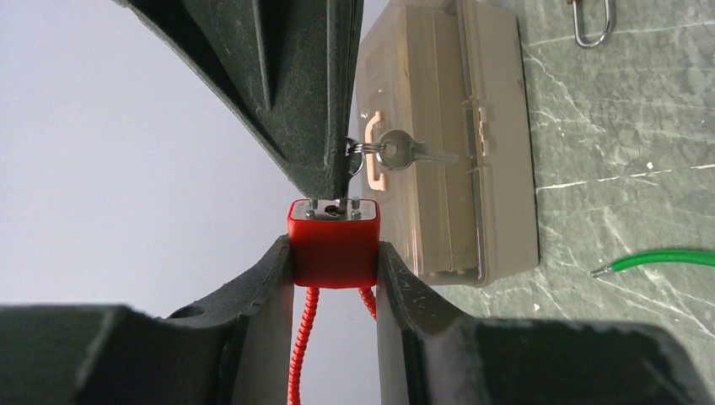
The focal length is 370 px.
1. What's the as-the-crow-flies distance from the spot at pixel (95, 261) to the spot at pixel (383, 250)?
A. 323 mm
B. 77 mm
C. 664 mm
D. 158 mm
C
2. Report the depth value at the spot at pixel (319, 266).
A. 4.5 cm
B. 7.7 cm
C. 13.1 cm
C
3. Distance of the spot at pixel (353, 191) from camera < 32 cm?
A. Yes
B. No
B
